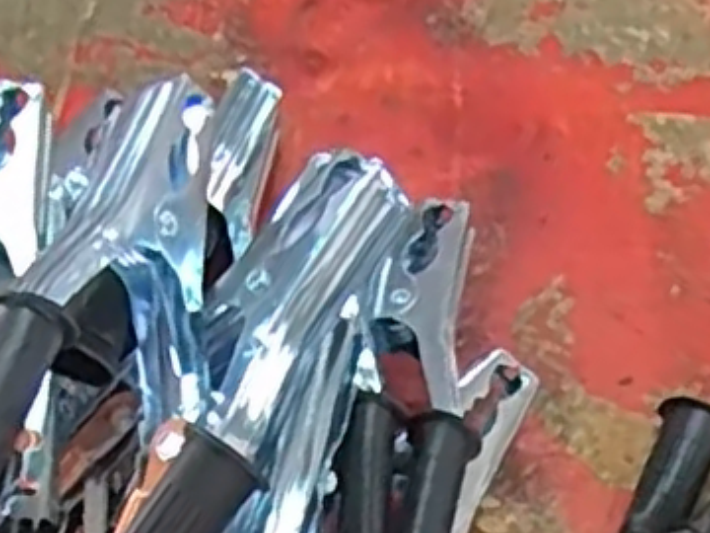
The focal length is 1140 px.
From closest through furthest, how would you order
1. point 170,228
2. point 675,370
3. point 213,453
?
point 213,453
point 170,228
point 675,370

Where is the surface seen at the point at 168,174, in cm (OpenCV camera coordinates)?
(-4.8, -2.3, 29.4)

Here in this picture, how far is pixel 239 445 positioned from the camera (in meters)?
0.27

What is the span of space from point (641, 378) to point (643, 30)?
7.27 inches

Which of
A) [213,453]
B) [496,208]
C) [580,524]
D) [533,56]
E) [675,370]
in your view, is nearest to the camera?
[213,453]

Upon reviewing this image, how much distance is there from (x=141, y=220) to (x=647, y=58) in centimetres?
30.5

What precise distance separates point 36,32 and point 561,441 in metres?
0.29

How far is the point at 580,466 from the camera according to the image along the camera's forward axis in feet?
1.29

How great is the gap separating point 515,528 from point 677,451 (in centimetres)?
6.0

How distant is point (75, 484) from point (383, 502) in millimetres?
85

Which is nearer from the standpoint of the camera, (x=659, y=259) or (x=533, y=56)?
(x=659, y=259)

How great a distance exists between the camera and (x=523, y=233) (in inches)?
17.84

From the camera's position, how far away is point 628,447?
39.8cm

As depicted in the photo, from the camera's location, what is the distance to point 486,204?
460 millimetres

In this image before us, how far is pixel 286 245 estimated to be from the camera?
0.981 ft

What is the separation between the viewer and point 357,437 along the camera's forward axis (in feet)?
1.04

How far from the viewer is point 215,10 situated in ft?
1.70

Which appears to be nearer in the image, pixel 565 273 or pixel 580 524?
pixel 580 524

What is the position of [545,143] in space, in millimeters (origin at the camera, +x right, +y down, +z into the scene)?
(79, -51, 483)

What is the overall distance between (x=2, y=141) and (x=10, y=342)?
0.12 meters

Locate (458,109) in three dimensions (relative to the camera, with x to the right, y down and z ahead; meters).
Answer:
(0.044, -0.066, 0.490)

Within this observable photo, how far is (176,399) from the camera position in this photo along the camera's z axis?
302mm

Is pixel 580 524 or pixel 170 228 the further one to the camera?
pixel 580 524
